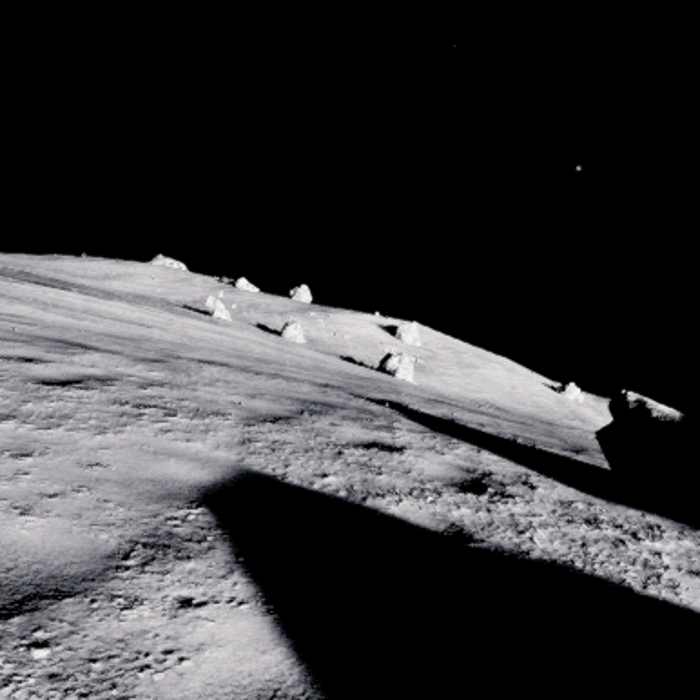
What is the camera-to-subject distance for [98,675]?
1752 millimetres

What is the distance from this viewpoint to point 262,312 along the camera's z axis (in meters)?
72.5

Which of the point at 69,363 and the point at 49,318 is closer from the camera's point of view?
the point at 69,363

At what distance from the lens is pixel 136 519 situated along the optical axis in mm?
2956

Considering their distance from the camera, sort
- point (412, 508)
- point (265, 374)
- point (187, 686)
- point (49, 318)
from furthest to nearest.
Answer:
point (49, 318)
point (265, 374)
point (412, 508)
point (187, 686)

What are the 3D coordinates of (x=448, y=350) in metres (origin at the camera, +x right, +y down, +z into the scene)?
(12.72, 0.56, 79.76)

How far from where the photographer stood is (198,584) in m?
2.46

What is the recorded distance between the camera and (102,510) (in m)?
2.97

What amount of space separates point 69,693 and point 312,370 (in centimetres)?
1193

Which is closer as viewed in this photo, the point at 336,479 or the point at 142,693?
the point at 142,693

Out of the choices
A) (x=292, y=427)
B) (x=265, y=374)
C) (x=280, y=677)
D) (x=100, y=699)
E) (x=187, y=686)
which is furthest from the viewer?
(x=265, y=374)

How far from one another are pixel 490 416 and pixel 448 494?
28.9 feet

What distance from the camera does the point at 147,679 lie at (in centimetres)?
179

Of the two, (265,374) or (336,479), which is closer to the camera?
(336,479)

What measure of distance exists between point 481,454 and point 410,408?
295 centimetres

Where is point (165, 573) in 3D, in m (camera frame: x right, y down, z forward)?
(-0.84, 1.02, 2.48)

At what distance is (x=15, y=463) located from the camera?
131 inches

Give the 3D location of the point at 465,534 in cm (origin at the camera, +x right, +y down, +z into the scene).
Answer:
(76, 126, 395)

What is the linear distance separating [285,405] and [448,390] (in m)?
47.1

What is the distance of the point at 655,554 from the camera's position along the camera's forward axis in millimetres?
4567

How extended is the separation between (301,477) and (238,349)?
10.9 m

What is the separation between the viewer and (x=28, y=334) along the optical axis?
8.02 meters

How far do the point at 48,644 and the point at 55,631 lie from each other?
0.08 metres
